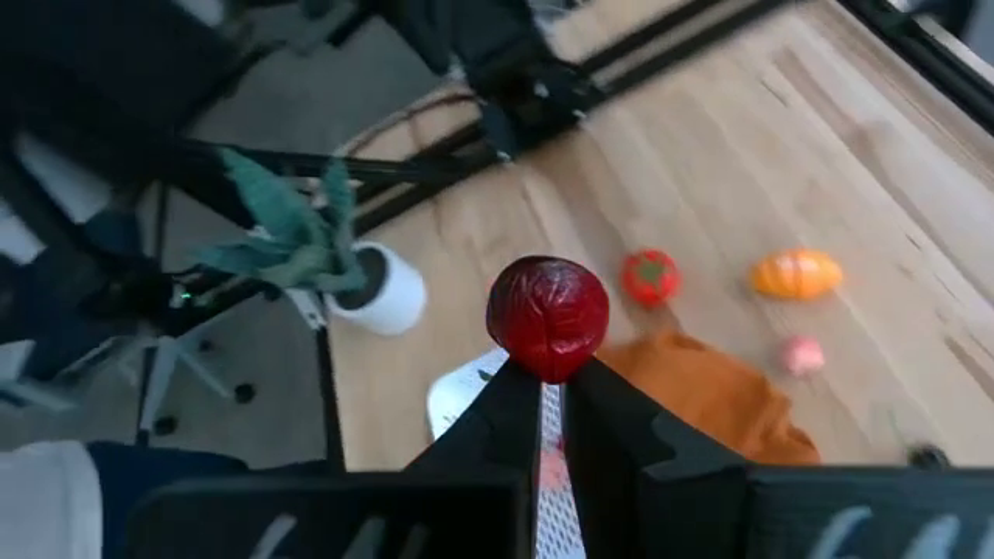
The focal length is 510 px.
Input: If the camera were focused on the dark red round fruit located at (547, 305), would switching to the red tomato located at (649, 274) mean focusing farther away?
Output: yes
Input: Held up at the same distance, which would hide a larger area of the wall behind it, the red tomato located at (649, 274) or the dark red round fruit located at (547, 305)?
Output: the red tomato
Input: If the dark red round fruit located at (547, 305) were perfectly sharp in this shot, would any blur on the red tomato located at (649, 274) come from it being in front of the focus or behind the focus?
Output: behind the focus
